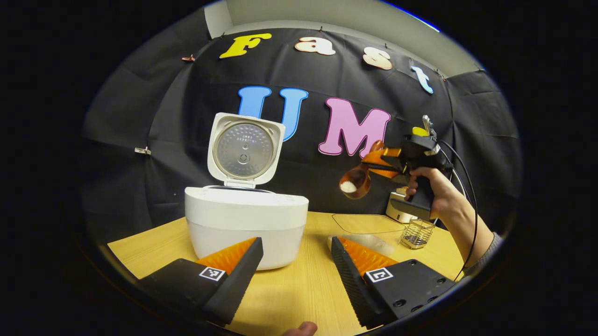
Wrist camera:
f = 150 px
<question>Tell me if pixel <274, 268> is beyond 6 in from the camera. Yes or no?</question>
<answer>Yes</answer>
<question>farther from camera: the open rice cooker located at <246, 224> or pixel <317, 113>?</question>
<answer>Pixel <317, 113></answer>
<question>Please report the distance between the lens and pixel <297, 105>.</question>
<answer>24.0 in</answer>
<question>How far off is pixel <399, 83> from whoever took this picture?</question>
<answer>23.4 in</answer>
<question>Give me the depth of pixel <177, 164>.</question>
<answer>23.1 in</answer>
